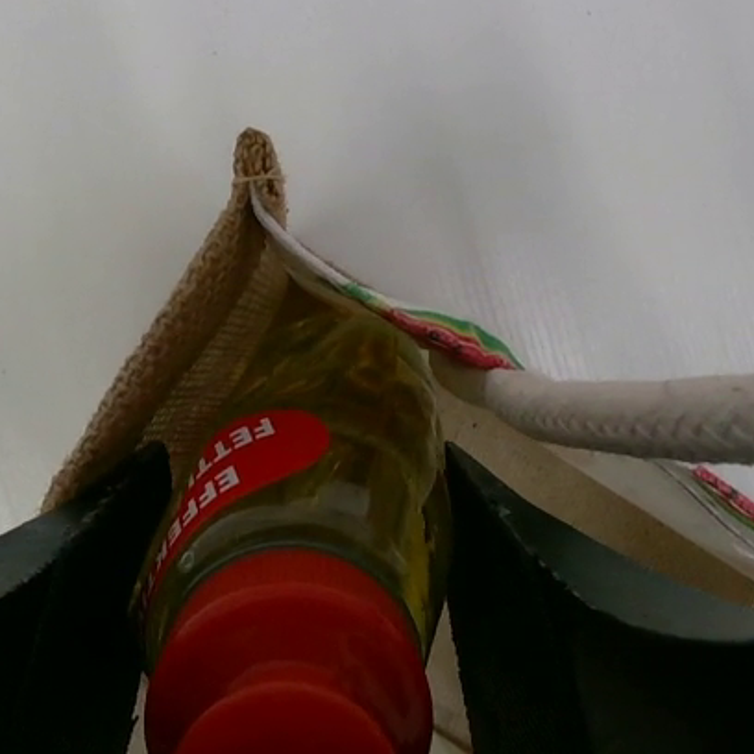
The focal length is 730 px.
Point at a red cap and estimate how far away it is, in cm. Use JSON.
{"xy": [287, 684], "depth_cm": 7.0}
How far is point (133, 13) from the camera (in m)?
0.260
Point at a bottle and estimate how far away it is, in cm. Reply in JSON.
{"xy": [291, 595], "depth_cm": 7.8}
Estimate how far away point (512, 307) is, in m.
0.262
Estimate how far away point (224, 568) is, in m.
0.086
